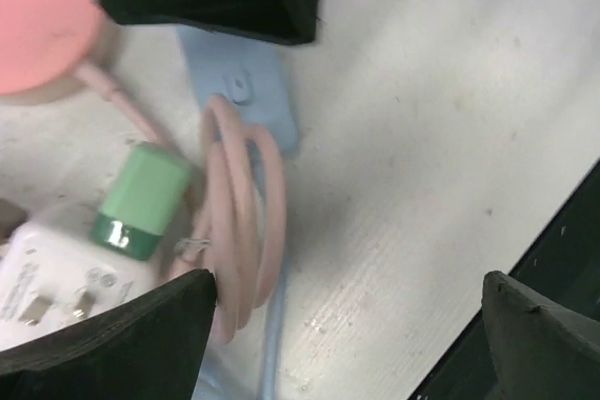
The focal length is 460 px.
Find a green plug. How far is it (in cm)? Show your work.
Position in the image: (143, 199)
Endpoints: (116, 250), (169, 150)
Size in the image = √((169 - 116)² + (250 - 150)²) = 113 px
Actual size ≈ 4.8 cm
Depth = focal length · actual size / size in the image = 460 · 4.8 / 113 = 19.5 cm
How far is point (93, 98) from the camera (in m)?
0.236
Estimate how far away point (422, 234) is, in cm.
28.1
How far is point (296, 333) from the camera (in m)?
0.271
